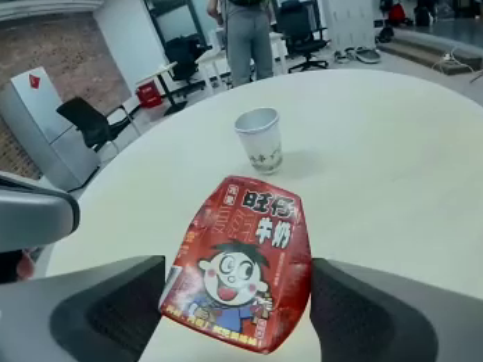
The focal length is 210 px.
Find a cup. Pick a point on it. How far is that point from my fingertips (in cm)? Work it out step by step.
Where the fingertips would meet: at (223, 257), depth: about 10.7 cm
Cup: at (268, 135), depth: about 29.3 cm
Forward = object depth - fingertip depth = 29.3 - 10.7 = 18.6 cm
Right of the fingertips: about 5.2 cm
Down from the fingertips: about -8.7 cm
Total distance = sqrt(forward^2 + right^2 + down^2) = sqrt(18.6^2 + 5.2^2 + (-8.7)^2) = 21.2 cm
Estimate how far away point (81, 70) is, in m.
3.301
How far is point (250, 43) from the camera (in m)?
1.653
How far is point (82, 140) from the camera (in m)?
2.438
